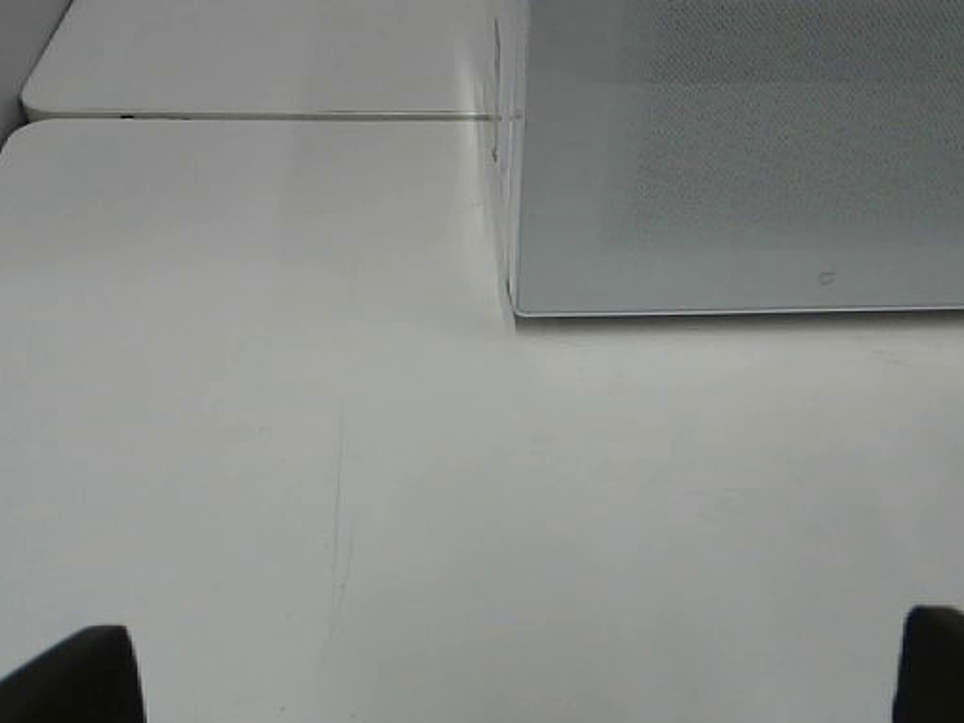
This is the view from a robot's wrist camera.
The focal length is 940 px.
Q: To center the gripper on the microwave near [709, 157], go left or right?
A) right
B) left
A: A)
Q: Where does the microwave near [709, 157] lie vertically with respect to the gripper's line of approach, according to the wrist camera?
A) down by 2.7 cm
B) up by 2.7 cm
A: B)
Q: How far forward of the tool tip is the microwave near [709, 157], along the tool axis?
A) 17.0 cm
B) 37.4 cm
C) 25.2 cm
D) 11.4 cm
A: B)
